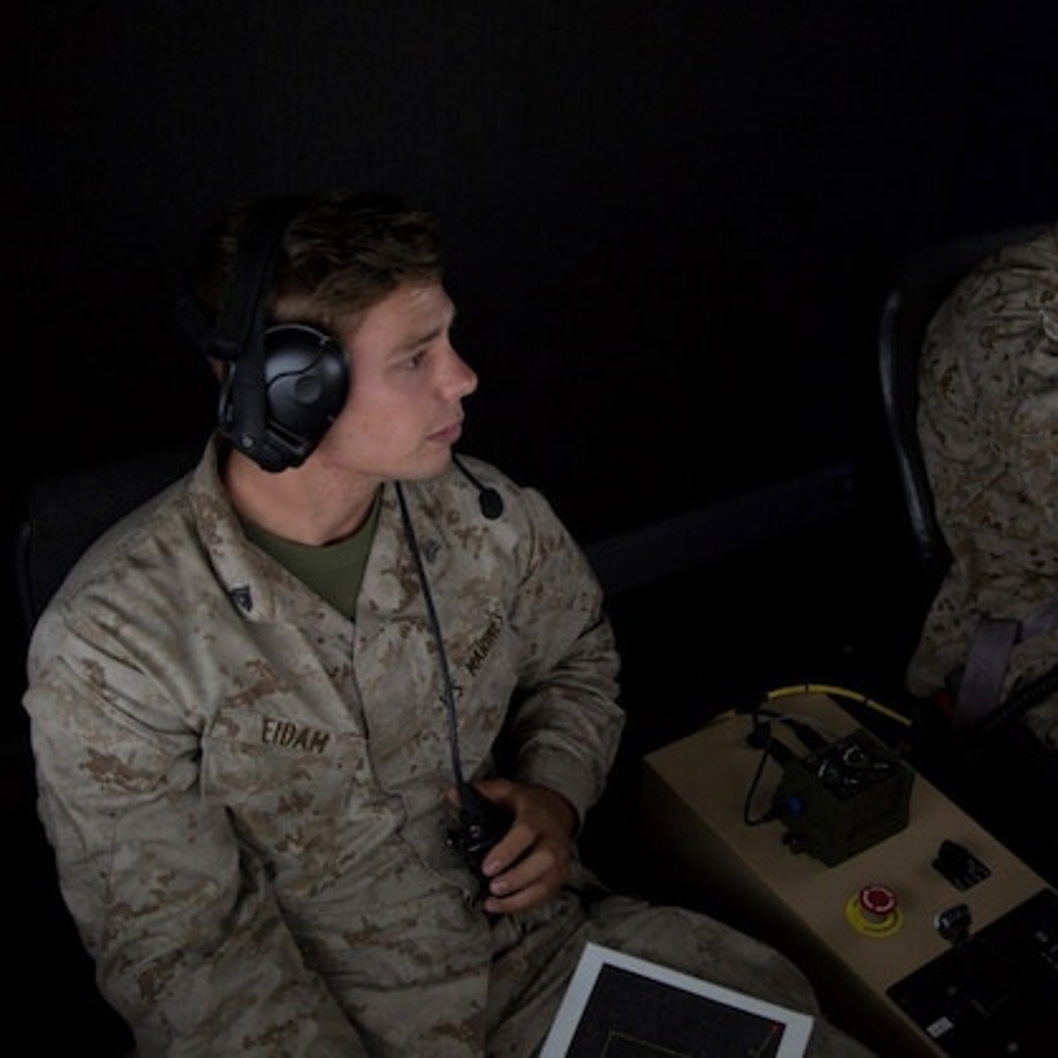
How long would the black headset seen at [273, 354] be if I held it up to a ruler? Answer in a sentence.
It measures roughly 0.22 metres.
Check the length of the headset ear cup seen at [301, 387]. Tell me briefly.
0.11 metres.
